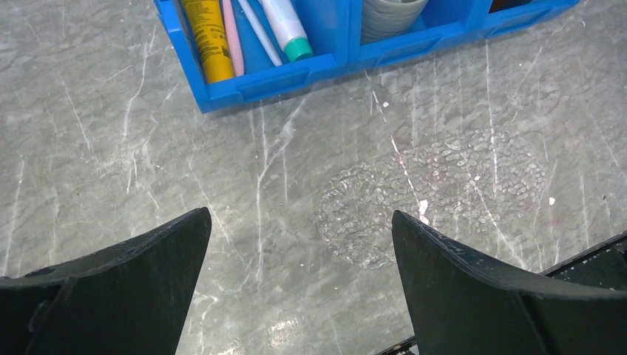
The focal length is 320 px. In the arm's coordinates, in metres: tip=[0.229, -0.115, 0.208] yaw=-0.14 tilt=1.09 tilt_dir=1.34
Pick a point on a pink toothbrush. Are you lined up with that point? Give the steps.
Pink toothbrush: pixel (236, 59)
Going straight down, the gripper lands at: (275, 230)
Error right in the image ≈ -0.049 m
Error up in the image ≈ 0.180 m
Image right, in the arm's axes = (cos(yaw), sin(yaw)) = (cos(-0.14), sin(-0.14)) = (0.990, -0.140)
Image up, in the arm's axes = (-sin(yaw), cos(yaw)) = (0.140, 0.990)
Move = error right × image right + error up × image up = -0.049 × (0.990, -0.140) + 0.180 × (0.140, 0.990) = (-0.023, 0.185) m
Goal = tip + move = (0.229, -0.115) + (-0.023, 0.185) = (0.206, 0.070) m
Length of the move = √((-0.023)² + 0.185²) = 0.186 m
Lined up (within 0.02 m)? 0.186 ≥ 0.02, so no
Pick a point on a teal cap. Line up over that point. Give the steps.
Teal cap: pixel (299, 51)
Going straight down, the gripper lands at: (275, 230)
Error right in the image ≈ 0.016 m
Error up in the image ≈ 0.184 m
Image right, in the arm's axes = (cos(yaw), sin(yaw)) = (cos(-0.14), sin(-0.14)) = (0.990, -0.140)
Image up, in the arm's axes = (-sin(yaw), cos(yaw)) = (0.140, 0.990)
Move = error right × image right + error up × image up = 0.016 × (0.990, -0.140) + 0.184 × (0.140, 0.990) = (0.042, 0.180) m
Goal = tip + move = (0.229, -0.115) + (0.042, 0.180) = (0.271, 0.065) m
Length of the move = √(0.042² + 0.180²) = 0.185 m
Lined up already (within 0.02 m)? 0.185 ≥ 0.02, so no
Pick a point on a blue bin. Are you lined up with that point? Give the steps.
Blue bin: pixel (453, 22)
Going straight down, the gripper lands at: (275, 230)
Error right in the image ≈ 0.183 m
Error up in the image ≈ 0.224 m
Image right, in the arm's axes = (cos(yaw), sin(yaw)) = (cos(-0.14), sin(-0.14)) = (0.990, -0.140)
Image up, in the arm's axes = (-sin(yaw), cos(yaw)) = (0.140, 0.990)
Move = error right × image right + error up × image up = 0.183 × (0.990, -0.140) + 0.224 × (0.140, 0.990) = (0.213, 0.196) m
Goal = tip + move = (0.229, -0.115) + (0.213, 0.196) = (0.442, 0.081) m
Length of the move = √(0.213² + 0.196²) = 0.289 m
Lined up (within 0.02 m)? 0.289 ≥ 0.02, so no
